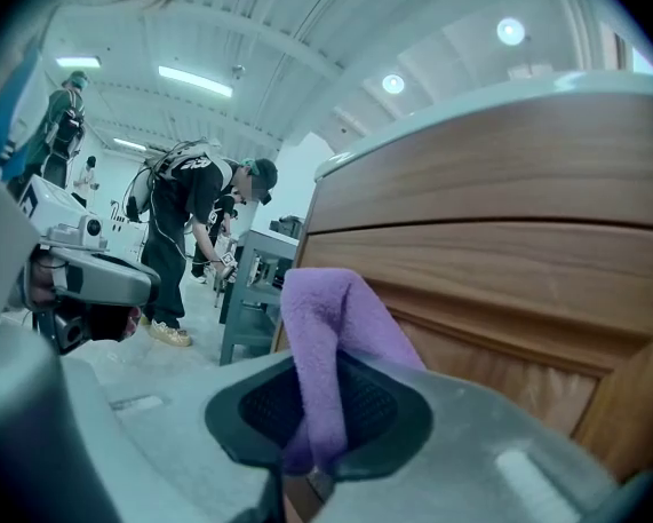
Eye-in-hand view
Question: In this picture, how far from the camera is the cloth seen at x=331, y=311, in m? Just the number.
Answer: 0.090

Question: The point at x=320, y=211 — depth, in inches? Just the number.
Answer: 7.0

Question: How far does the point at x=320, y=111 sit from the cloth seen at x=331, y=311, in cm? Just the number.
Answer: 269.9

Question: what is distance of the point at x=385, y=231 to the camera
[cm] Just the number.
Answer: 10.5

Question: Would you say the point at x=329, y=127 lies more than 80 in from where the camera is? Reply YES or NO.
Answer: YES

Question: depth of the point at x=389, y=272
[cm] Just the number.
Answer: 9.6

